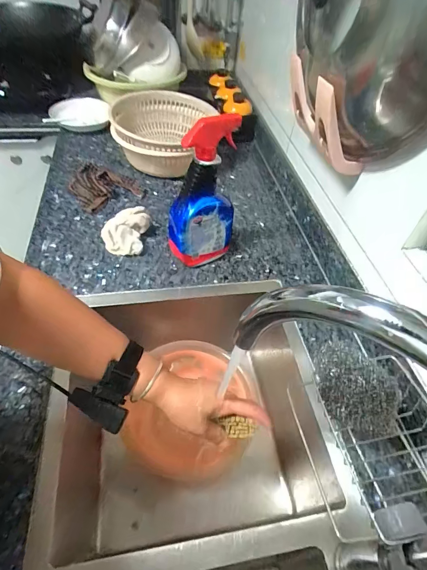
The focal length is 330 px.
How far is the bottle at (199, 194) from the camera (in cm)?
59.1
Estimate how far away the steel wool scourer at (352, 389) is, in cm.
38.1
